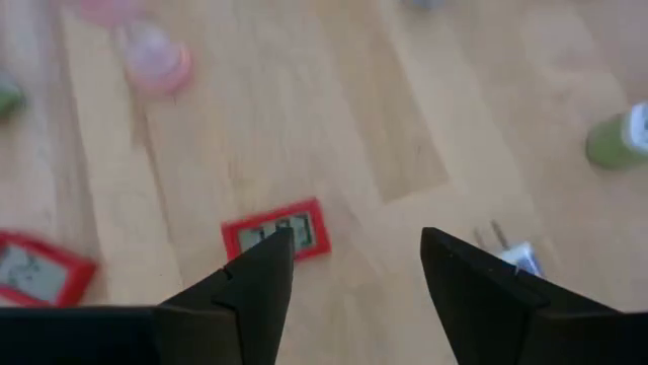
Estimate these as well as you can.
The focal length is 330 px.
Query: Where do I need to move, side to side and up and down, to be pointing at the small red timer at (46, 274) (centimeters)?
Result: Left by 17.7 centimetres, down by 6.1 centimetres.
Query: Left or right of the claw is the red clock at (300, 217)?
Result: Left.
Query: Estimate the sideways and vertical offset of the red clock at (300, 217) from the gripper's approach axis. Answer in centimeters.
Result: Left by 2.6 centimetres, down by 3.1 centimetres.
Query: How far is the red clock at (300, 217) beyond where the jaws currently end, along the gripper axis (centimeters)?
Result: About 8.0 centimetres.
